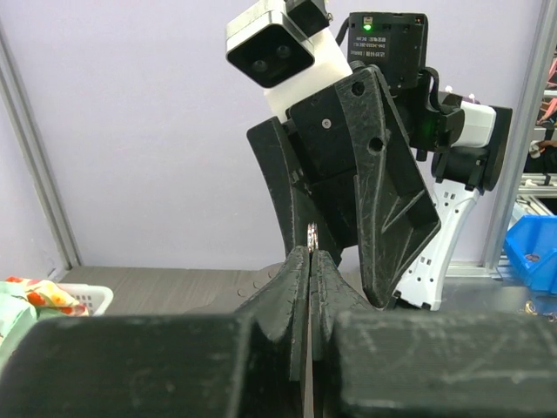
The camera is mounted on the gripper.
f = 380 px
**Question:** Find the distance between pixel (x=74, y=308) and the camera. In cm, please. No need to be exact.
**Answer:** 69 centimetres.

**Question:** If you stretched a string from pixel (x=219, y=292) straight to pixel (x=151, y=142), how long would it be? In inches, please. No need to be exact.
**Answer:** 14 inches.

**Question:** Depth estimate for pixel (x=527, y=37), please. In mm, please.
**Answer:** 639 millimetres.

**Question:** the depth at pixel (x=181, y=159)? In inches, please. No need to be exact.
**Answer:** 33 inches.

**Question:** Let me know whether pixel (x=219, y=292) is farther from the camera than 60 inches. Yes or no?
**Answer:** No.

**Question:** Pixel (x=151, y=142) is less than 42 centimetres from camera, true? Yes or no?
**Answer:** No.

